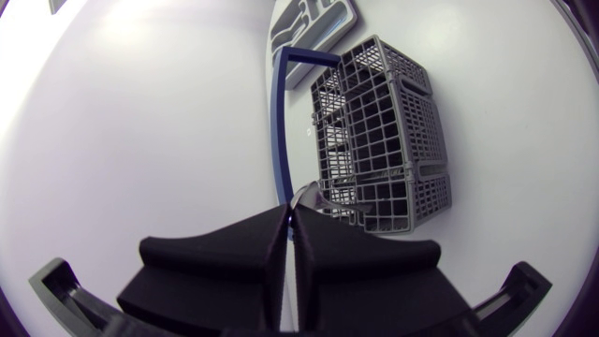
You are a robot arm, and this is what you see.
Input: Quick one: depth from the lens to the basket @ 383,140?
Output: approx. 20.3 cm
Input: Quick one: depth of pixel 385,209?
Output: approx. 19.7 cm
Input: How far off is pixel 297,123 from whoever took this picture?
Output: approx. 61.7 cm
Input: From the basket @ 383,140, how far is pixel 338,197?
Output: approx. 10.1 cm
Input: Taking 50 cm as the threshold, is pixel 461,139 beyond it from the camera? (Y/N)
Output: N
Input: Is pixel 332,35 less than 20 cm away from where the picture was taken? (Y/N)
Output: N
